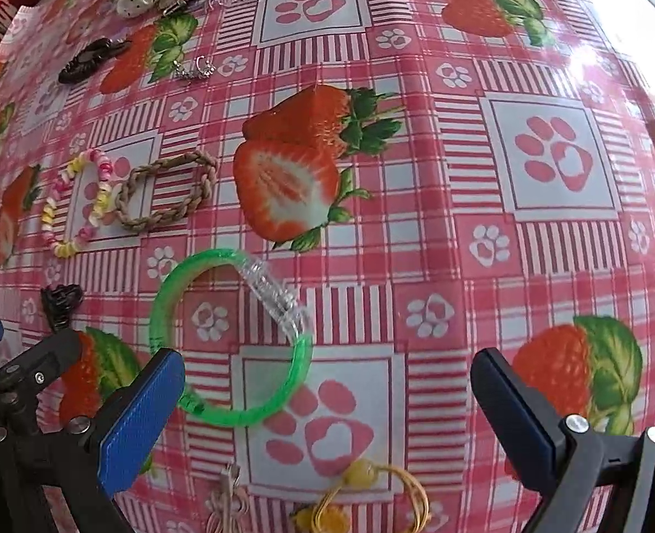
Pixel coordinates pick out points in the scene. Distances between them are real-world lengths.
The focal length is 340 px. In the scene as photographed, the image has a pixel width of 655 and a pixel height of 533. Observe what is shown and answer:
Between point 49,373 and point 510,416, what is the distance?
0.18m

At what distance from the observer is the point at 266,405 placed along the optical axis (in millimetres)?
127

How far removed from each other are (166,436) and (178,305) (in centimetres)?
6.9

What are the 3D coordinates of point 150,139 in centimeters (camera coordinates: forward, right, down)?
(17.5, -10.7, -7.6)

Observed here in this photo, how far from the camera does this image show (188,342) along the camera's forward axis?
150 mm

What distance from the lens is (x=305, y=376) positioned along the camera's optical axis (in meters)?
0.14

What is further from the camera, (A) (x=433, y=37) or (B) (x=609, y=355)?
(A) (x=433, y=37)

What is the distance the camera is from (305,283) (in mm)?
146

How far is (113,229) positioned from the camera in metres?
0.17

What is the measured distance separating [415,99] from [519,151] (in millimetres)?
59

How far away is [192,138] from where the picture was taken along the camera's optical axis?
0.558 ft

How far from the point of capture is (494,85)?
15.0 centimetres

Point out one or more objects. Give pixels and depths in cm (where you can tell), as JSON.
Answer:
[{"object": "pale clip", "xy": [228, 510], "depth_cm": 13.3}, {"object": "yellow cord bracelet", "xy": [368, 508]}, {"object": "green bangle", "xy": [230, 336]}]

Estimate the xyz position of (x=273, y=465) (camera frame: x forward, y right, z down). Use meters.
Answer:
(0.134, -0.024, 0.090)

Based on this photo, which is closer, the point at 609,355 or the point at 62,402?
the point at 609,355

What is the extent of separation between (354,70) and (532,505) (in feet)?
0.80

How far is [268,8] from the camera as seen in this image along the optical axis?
184 millimetres
